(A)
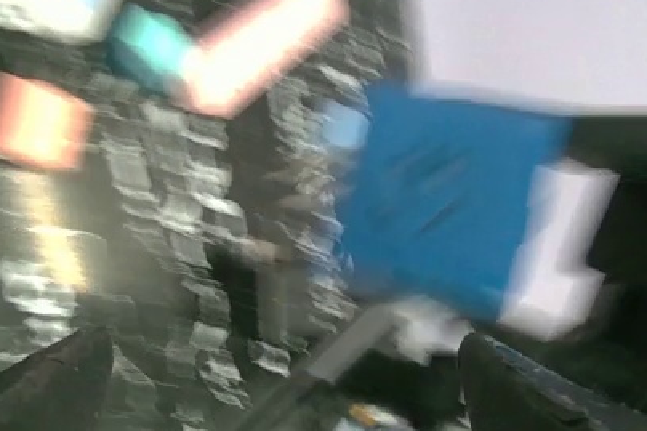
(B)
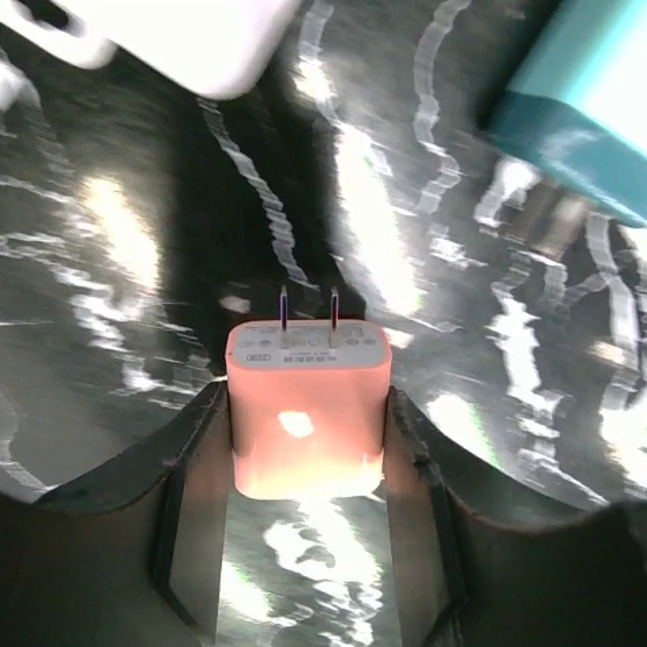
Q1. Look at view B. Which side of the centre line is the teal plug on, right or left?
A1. right

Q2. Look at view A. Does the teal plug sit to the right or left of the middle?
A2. left

